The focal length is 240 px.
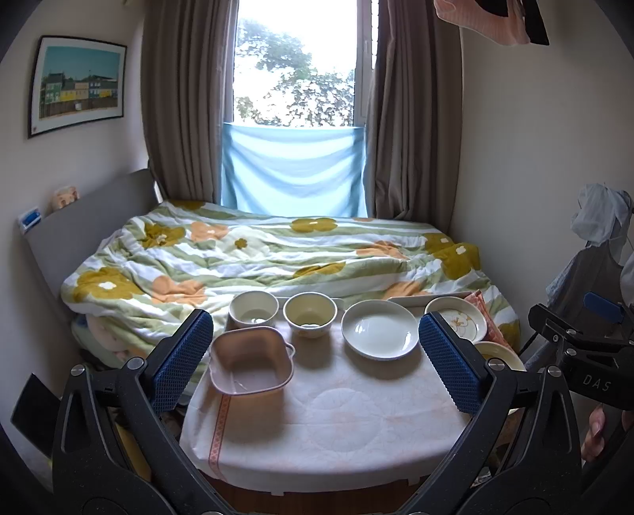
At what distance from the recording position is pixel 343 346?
49.1cm

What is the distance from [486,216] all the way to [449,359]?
139.1 centimetres

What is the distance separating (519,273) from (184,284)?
4.998 ft

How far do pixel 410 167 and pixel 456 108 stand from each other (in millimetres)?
537

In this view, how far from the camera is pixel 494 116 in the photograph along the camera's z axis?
0.937 m

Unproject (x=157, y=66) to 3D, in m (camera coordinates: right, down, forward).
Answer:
(-1.033, -1.131, 1.007)

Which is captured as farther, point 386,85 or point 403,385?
point 386,85

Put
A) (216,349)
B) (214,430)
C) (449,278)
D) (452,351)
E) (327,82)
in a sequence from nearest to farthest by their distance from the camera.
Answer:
(452,351)
(214,430)
(216,349)
(449,278)
(327,82)

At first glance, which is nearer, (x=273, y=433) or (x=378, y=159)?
(x=273, y=433)

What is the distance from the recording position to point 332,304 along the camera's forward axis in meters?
0.529

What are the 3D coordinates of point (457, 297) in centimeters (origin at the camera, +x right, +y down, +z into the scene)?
(38.5, 15.3, 58.5)

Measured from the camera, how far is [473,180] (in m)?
1.237

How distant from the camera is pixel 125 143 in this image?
112.1 cm

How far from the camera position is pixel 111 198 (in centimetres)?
98.8

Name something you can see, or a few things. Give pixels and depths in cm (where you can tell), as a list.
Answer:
- cream bowl (310, 313): 55.2 cm
- pink square bowl (251, 359): 44.5 cm
- white bowl (253, 308): 56.2 cm
- duck-print plate (460, 317): 54.5 cm
- plain white plate (380, 329): 53.4 cm
- window (295, 63)

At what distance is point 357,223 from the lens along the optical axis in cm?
145.0

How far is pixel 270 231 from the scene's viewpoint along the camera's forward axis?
4.262ft

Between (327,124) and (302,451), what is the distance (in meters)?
1.710
